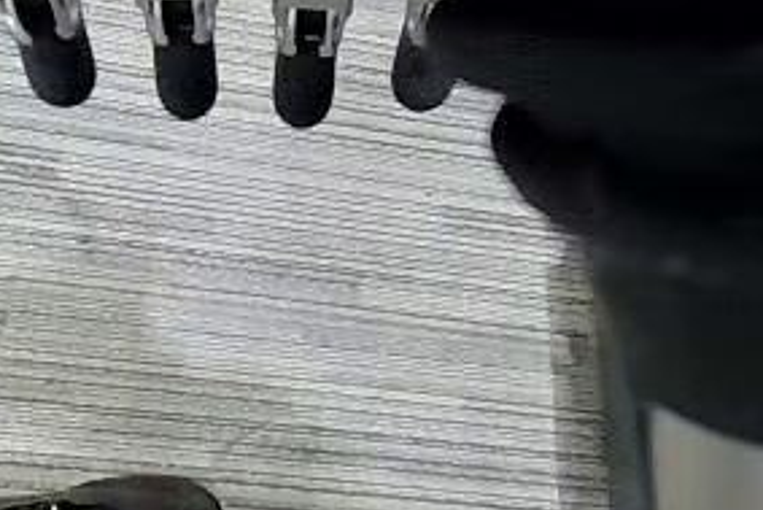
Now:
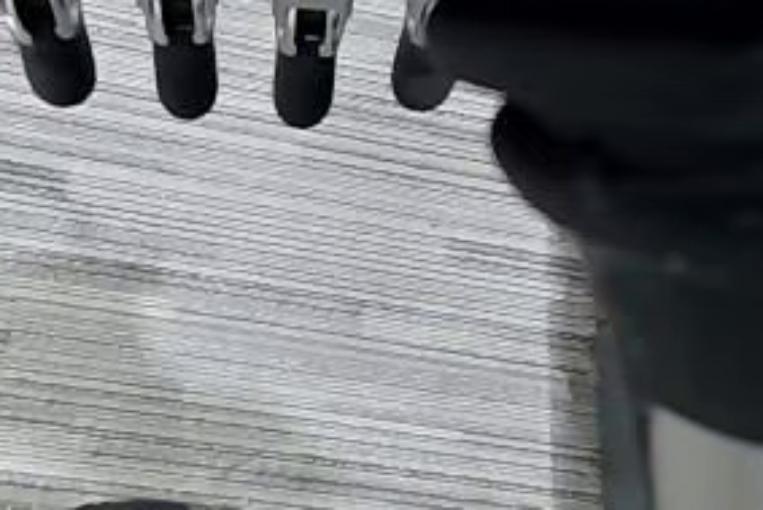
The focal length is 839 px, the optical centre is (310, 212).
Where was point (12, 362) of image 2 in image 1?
[9, 342]
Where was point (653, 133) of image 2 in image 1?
on the gripper
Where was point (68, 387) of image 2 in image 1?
[67, 365]
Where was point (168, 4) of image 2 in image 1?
on the gripper
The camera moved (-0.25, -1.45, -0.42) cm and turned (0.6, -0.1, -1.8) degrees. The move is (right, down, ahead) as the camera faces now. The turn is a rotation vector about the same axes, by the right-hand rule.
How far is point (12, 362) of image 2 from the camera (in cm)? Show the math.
Match in image 1: (9, 342)
Lens distortion: small
Without the rotation = (9, 342) rotated by (-0.6, 0.1, 1.8) degrees = (6, 341)
Shift in y = 341 - 362 = -21 px
Pixels from centre = 341 - 212 = 129 px
Depth = (focal length * move down - pixels from centre * move ahead) / shift = (839 * (-1.45) - 129 * (-0.42)) / (-21) = (-1216.55 - (-54.18)) / (-21) = -1162.37 / (-21) = 55.4 cm
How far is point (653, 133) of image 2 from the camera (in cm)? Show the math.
Match in image 1: it moves with the camera, so can't triangulate
Estimated depth ~ 5.1 cm
